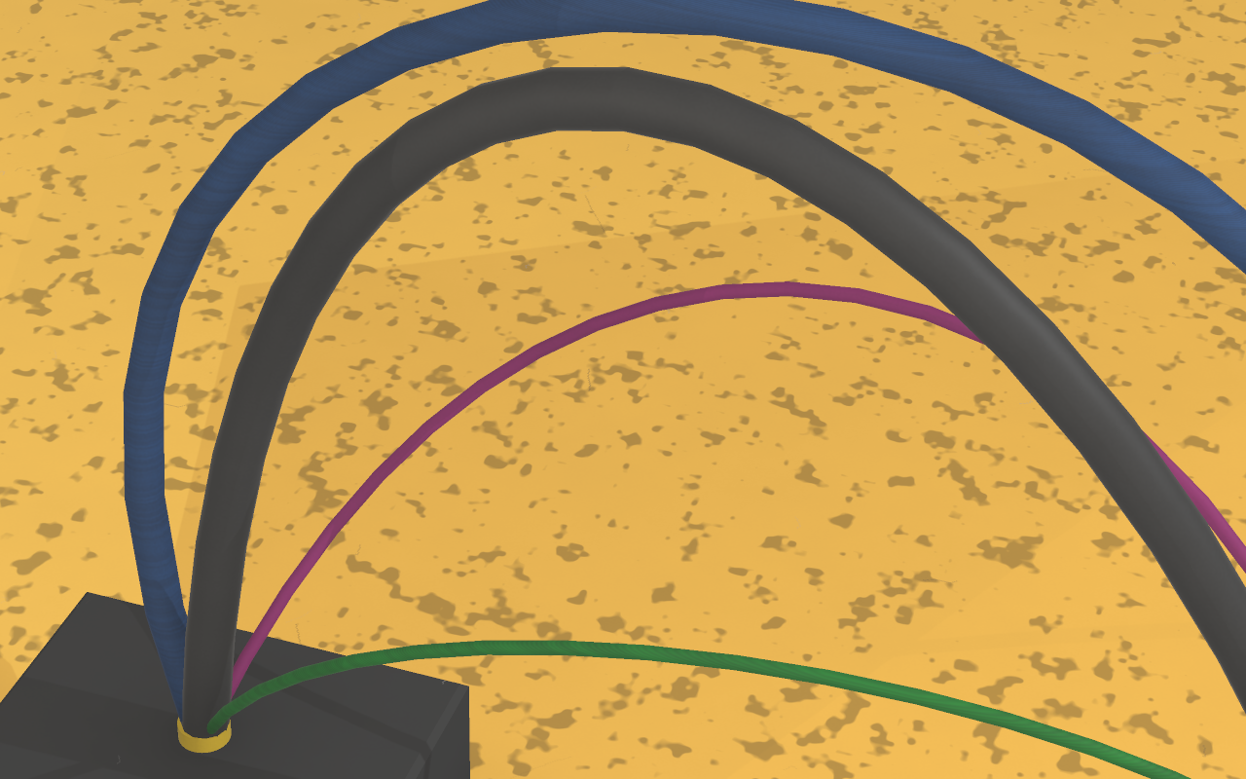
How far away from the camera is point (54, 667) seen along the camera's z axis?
2.533ft

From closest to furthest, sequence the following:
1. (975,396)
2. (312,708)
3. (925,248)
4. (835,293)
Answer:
(925,248), (835,293), (312,708), (975,396)

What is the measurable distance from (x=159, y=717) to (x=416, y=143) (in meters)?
0.24

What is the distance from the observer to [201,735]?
0.74 meters

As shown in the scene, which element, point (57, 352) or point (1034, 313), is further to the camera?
point (57, 352)

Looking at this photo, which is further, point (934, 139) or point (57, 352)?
point (934, 139)

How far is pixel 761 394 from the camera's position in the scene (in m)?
0.98

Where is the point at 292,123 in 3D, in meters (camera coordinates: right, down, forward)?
(-0.079, -0.063, 0.646)

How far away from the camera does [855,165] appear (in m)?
0.54

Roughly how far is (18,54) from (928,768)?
0.56m

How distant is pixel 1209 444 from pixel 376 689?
0.35 meters

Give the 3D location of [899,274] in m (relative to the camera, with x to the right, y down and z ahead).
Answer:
(0.107, -0.045, 1.049)

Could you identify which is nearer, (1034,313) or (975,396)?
(1034,313)

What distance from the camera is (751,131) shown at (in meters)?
0.54

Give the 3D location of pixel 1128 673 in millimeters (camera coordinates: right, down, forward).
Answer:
(161, 90, 863)

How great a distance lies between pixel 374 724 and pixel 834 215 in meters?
0.27

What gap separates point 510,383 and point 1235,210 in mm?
440

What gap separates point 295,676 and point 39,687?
4.93 inches

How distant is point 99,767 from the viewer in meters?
0.74

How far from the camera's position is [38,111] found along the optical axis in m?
1.13

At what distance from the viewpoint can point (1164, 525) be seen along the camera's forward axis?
0.56 metres

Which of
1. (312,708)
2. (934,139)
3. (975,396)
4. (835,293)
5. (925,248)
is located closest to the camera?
(925,248)

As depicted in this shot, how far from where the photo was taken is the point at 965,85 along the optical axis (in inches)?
22.97
